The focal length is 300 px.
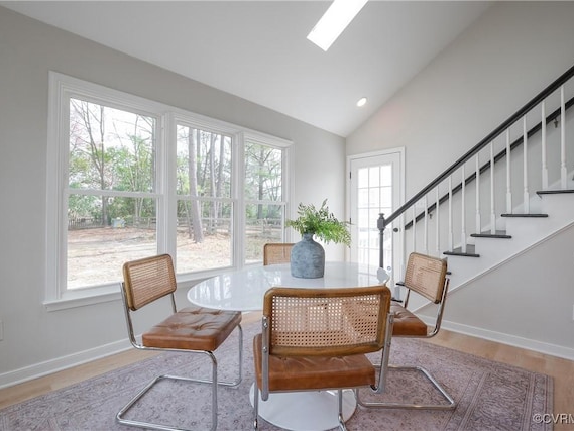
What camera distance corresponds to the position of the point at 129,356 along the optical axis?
227 centimetres

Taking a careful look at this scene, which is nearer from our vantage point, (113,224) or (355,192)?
(113,224)

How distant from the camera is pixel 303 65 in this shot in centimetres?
311

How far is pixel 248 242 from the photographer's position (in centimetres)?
344

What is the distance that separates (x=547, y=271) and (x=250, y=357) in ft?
8.28

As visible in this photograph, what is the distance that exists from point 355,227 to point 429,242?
3.42ft

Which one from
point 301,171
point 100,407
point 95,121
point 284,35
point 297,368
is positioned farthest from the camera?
point 301,171

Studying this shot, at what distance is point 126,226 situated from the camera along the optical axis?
2.46 meters

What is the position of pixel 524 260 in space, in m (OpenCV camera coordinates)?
(2.02, 0.39, 2.66)

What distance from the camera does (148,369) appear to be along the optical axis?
2080 millimetres

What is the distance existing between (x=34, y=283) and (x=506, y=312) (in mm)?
3756

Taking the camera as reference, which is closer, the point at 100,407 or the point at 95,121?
the point at 100,407

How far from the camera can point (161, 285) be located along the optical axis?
5.95 feet

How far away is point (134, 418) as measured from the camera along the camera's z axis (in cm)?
157

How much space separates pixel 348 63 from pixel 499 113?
5.83ft

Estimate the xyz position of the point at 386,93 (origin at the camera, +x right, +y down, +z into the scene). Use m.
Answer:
(1.34, -1.65, 4.10)

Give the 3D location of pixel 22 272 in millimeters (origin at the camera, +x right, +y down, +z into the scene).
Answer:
(-1731, 370, 1876)

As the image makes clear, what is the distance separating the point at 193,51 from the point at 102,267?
1953mm

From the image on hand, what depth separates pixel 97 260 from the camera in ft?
7.53

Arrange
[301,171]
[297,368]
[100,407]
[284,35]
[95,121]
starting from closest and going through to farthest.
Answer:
[297,368] → [100,407] → [95,121] → [284,35] → [301,171]

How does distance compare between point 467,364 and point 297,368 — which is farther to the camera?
point 467,364

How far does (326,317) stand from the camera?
1118mm

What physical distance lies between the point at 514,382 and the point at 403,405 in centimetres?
91
